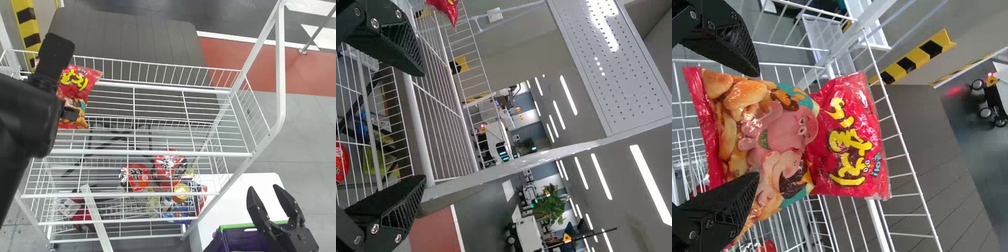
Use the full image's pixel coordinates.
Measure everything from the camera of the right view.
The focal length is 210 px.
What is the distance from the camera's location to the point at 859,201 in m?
0.531

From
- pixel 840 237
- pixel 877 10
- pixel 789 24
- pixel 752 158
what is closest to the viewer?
pixel 752 158

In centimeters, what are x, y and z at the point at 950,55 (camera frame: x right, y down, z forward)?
(73.6, -45.5, 135.6)

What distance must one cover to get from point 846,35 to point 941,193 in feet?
2.238

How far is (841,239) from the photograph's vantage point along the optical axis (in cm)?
47.0

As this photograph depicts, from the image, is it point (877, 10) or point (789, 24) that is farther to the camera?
point (789, 24)

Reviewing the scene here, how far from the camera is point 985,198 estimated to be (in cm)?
257.5

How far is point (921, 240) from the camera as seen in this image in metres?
0.614

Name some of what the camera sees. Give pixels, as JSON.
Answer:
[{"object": "snack bag", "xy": [842, 138]}]

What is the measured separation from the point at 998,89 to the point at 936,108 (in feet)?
9.426

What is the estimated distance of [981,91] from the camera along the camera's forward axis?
11.884 ft

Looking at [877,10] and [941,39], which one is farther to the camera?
[941,39]

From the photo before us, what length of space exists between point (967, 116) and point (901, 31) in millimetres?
2343

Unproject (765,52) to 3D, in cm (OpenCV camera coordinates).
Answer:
(-50.1, -48.4, 138.4)

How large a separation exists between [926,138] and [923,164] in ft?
0.392

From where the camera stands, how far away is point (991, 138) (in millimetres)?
3249

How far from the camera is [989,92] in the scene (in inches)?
123.16

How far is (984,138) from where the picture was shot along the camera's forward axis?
313.6cm
